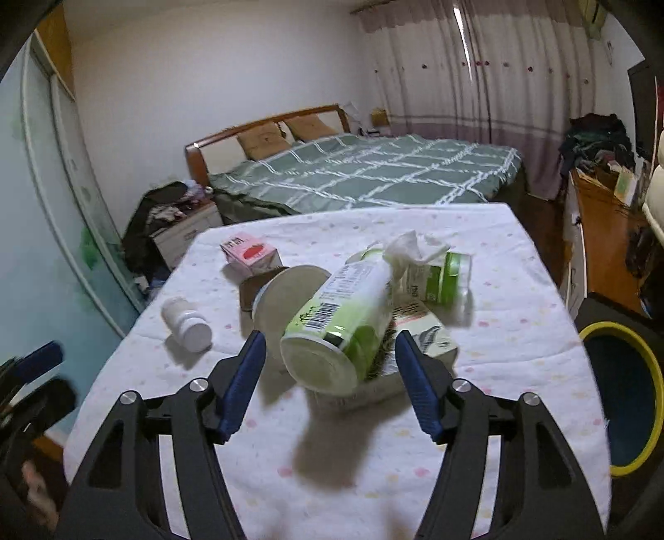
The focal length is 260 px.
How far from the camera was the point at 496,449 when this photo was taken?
0.125 metres

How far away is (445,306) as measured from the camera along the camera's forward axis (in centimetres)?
25.5

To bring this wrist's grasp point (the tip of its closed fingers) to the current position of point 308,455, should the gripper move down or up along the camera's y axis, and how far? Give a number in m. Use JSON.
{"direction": "down", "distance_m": 0.106}

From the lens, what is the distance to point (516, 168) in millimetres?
1274

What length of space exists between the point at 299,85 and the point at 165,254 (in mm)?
2286

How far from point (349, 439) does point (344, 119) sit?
3.347 metres

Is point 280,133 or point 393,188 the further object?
point 280,133

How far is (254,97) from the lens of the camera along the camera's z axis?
2098 millimetres

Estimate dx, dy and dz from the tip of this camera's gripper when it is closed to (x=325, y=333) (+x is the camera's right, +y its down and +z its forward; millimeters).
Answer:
(-3, -2, 9)

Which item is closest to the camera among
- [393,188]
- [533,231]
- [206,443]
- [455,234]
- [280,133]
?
[206,443]

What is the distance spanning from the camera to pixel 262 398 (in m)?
0.210

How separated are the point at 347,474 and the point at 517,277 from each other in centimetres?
29.0

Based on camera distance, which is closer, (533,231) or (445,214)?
(445,214)

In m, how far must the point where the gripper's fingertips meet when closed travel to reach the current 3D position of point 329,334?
0.009

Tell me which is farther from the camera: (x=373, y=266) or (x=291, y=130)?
(x=291, y=130)

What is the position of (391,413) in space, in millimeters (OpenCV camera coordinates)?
(49, 113, 177)

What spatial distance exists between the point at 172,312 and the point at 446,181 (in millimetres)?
1128

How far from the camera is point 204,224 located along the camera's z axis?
1.866 metres

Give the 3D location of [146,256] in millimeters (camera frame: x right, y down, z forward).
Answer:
(-1450, -119, 1646)

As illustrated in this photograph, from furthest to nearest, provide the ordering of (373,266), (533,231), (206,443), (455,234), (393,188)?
(533,231), (393,188), (455,234), (373,266), (206,443)

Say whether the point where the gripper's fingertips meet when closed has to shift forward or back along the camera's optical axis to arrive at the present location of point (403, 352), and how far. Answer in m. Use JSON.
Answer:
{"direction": "back", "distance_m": 0.022}

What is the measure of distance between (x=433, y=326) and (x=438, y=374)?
0.415 feet

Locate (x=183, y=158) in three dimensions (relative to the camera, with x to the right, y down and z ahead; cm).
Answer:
(-134.2, -104.2, 190.2)

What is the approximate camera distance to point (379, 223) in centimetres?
41.0

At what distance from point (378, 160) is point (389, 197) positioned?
765 millimetres

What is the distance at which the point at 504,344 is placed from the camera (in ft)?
0.649

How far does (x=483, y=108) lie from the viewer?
201.4 centimetres
